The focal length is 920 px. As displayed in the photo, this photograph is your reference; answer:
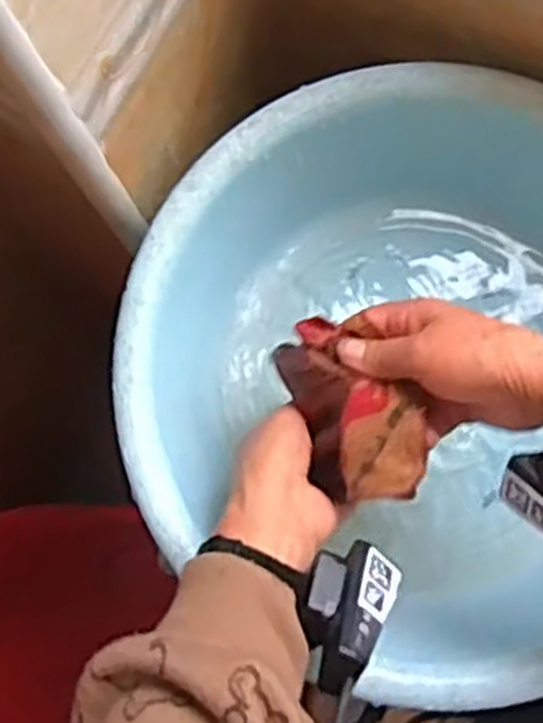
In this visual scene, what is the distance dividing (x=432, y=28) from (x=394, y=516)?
34.0 centimetres

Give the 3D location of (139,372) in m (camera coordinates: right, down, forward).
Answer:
(-0.078, 0.004, 0.557)

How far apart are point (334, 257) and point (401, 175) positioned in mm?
81

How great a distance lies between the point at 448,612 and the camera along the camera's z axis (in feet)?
2.005

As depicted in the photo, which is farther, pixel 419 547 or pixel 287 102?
pixel 419 547

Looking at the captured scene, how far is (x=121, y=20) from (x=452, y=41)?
0.849 ft

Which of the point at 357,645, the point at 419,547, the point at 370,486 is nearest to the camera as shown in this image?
the point at 357,645

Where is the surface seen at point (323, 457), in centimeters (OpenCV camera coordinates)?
(3.1, 5.4, 55.3)

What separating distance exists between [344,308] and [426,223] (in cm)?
9.0

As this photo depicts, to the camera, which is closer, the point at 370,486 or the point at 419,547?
the point at 370,486

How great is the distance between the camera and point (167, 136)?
23.35 inches

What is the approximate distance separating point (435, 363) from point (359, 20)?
0.958ft

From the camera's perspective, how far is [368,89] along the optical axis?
57.0cm

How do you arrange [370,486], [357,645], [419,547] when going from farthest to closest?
[419,547] → [370,486] → [357,645]

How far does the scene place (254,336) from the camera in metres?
0.678

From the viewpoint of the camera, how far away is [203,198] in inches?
22.48

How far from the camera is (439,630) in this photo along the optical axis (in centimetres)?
59.8

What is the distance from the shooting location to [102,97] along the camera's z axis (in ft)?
1.567

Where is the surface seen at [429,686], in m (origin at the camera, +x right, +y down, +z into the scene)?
(0.086, 0.172, 0.521)

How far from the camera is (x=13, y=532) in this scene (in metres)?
1.204

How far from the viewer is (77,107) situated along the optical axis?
1.504ft

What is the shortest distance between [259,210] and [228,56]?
0.115 m

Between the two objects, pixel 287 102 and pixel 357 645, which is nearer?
pixel 357 645
